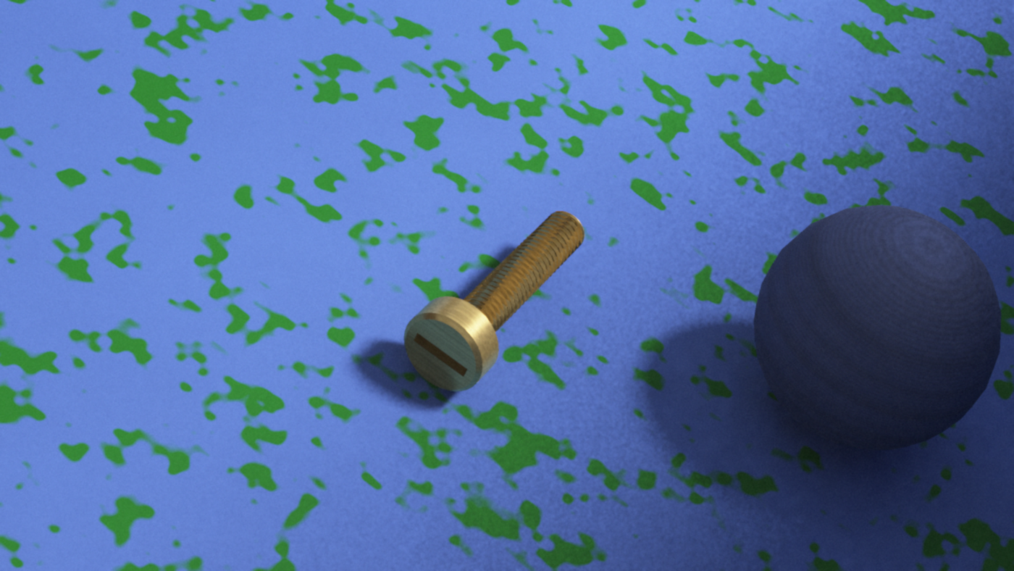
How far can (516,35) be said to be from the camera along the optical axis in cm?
47.0

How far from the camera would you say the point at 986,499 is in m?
0.43

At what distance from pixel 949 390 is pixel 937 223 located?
1.18 inches

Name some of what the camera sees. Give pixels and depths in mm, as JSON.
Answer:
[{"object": "ball", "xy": [877, 327], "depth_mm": 394}]

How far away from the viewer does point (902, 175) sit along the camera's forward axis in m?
0.48

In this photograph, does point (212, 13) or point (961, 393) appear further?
point (212, 13)

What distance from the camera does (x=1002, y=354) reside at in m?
0.46

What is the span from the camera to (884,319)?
0.39 meters

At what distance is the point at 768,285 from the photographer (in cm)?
41.0

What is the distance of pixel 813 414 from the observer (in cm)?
40.5

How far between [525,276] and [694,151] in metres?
0.07

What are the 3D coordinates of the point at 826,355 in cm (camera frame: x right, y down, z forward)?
(5.3, 1.2, 39.7)

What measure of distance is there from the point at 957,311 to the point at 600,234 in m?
0.07

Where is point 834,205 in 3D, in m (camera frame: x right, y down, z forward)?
(0.065, -0.016, 0.470)

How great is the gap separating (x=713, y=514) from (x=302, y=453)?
2.84 inches

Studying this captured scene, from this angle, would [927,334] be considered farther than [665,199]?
No

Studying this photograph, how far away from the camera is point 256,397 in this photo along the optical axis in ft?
1.26

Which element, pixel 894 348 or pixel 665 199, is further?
pixel 665 199
